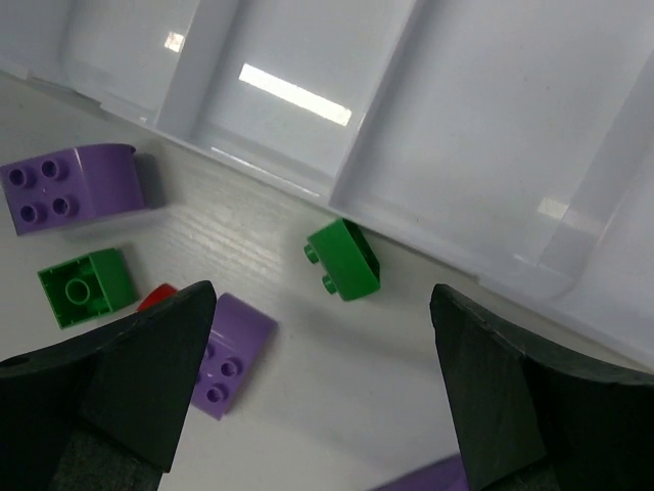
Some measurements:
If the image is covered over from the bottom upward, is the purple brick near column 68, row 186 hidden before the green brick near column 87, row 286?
no
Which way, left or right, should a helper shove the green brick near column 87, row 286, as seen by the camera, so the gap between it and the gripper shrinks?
right
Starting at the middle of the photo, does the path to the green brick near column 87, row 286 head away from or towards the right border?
away from
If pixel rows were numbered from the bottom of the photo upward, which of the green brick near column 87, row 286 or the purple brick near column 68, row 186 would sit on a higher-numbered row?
the purple brick
